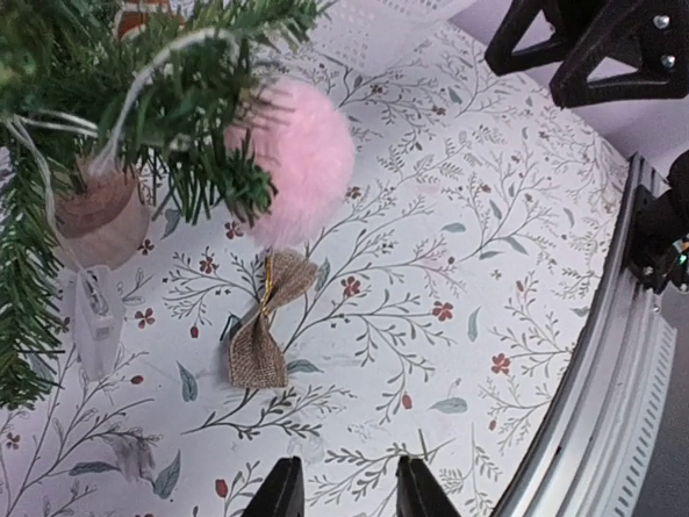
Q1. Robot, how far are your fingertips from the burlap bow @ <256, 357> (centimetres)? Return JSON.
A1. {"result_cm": 15.7}

